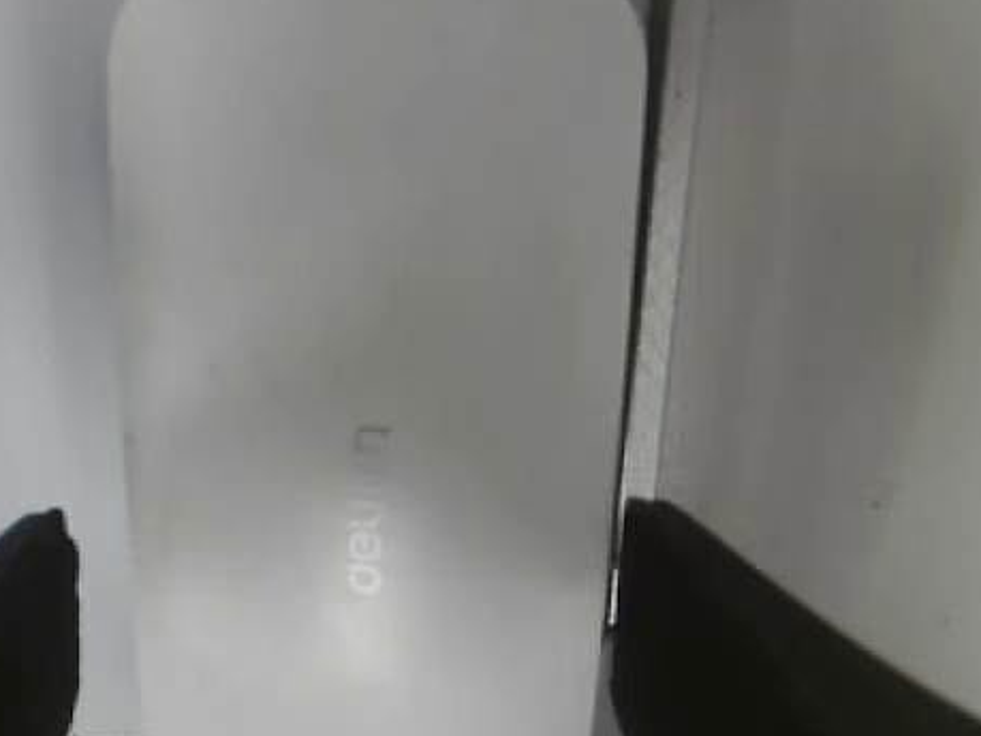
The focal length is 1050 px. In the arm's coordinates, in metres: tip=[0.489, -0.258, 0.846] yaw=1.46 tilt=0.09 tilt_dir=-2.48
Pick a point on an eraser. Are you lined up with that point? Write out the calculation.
Eraser: pixel (379, 401)
Spot straight below the gripper: (344, 530)
Gap right in the image ≈ 0.004 m
Gap up in the image ≈ 0.017 m
Image right, in the arm's axes = (cos(yaw), sin(yaw)) = (cos(1.46), sin(1.46)) = (0.111, 0.994)
Image up, in the arm's axes = (-sin(yaw), cos(yaw)) = (-0.994, 0.111)
Move = gap right * image right + gap up * image up = 0.004 * (0.111, 0.994) + 0.017 * (-0.994, 0.111) = (-0.016, 0.006) m
Target = tip + move = (0.489, -0.258) + (-0.016, 0.006) = (0.473, -0.252) m
Distance to move = sqrt((-0.016)^2 + 0.006^2) = 0.017 m
Lined up (within 0.02 m)? 0.017 < 0.02, so yes
